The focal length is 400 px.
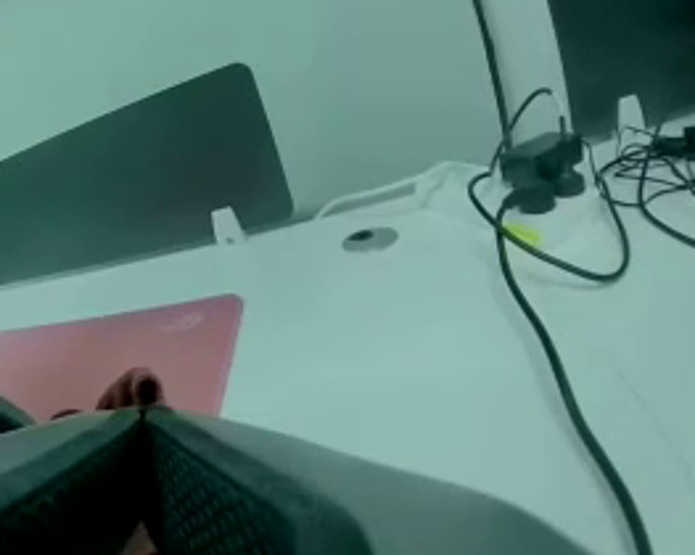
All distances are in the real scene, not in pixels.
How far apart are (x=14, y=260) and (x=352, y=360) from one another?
658mm

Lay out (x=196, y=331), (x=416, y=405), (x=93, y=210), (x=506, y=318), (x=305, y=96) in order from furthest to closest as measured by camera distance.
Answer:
(x=305, y=96) → (x=93, y=210) → (x=196, y=331) → (x=506, y=318) → (x=416, y=405)

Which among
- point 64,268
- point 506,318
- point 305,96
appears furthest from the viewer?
point 305,96

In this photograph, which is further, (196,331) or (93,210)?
(93,210)

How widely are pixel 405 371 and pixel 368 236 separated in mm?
244

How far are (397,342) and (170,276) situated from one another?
34.7 centimetres

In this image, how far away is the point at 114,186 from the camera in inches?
20.86

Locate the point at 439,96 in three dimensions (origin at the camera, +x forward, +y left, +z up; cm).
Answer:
(79.3, -20.0, 33.9)

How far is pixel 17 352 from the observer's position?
0.39 m

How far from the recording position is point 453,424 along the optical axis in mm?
260

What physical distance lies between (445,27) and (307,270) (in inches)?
22.90

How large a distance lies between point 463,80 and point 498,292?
57.6cm

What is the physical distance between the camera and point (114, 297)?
50.0 centimetres

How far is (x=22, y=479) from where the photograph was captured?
53 mm

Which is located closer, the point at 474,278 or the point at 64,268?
the point at 474,278

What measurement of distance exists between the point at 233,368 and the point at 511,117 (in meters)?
0.73

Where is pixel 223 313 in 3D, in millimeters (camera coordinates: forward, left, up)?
(416, 126, -40)

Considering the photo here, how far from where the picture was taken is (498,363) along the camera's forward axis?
0.977 feet

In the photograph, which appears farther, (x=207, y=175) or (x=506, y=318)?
(x=207, y=175)

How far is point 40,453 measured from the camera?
65 millimetres

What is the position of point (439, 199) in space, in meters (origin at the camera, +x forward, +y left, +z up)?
(0.531, -0.117, 0.093)

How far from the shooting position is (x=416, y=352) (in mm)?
324

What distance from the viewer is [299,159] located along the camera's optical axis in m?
0.82
